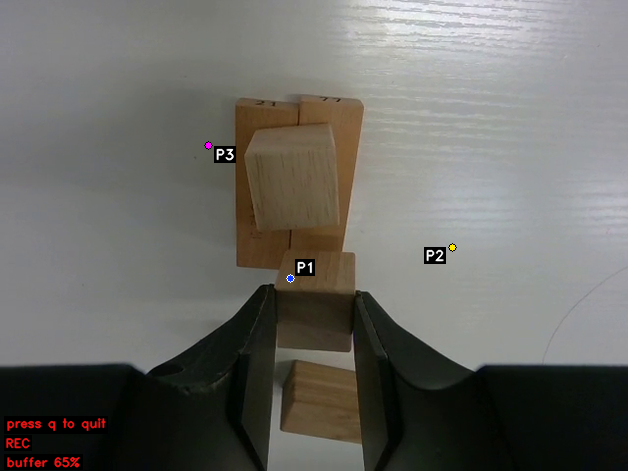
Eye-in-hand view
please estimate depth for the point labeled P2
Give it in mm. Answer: 197
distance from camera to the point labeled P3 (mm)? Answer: 166
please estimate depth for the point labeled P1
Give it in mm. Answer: 139
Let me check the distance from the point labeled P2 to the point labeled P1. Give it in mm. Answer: 98
